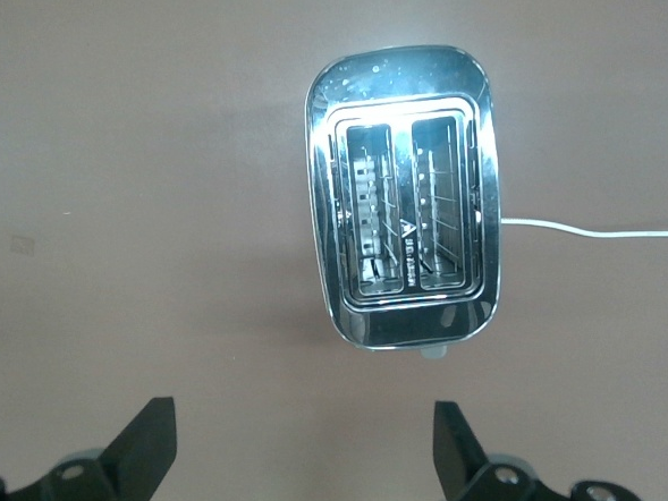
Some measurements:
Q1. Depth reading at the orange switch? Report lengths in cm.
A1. This photo doesn't show any orange switch.

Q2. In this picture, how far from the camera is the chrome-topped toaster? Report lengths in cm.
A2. 36.4 cm, roughly.

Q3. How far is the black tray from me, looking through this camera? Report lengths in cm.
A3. This photo doesn't show any black tray.

